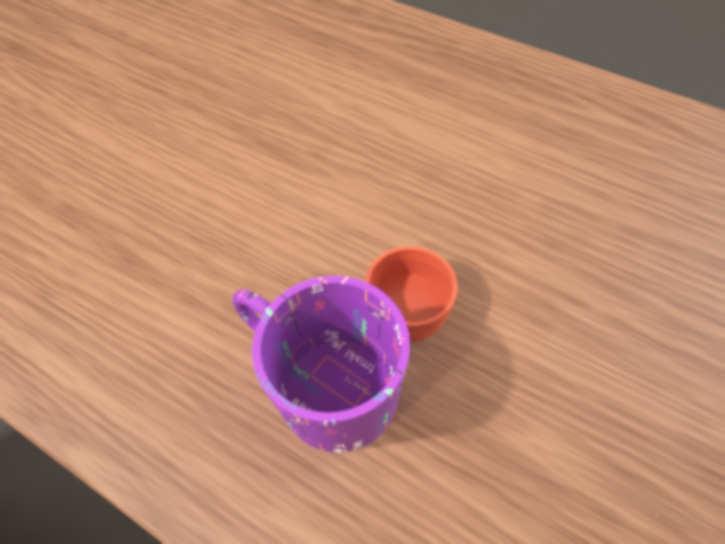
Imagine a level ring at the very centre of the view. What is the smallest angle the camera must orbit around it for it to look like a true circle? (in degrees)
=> 32
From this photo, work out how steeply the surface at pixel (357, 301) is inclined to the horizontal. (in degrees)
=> 88
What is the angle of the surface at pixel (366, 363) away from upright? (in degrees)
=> 90
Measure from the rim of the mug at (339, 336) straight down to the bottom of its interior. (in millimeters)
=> 81
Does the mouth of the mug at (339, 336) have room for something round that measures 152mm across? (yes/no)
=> No.
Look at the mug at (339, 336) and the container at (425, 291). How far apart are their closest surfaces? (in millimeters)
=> 10
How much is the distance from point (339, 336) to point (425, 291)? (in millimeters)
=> 82
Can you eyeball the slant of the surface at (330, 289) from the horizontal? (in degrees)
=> 86
